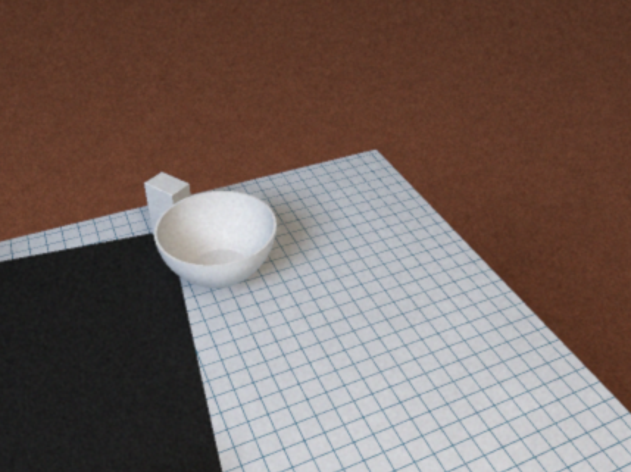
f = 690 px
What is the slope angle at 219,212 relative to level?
67°
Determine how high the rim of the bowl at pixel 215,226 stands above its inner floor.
49 mm
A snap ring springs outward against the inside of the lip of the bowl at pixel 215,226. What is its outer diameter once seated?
103 mm
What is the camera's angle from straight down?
50°
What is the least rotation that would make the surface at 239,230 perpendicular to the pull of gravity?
54°
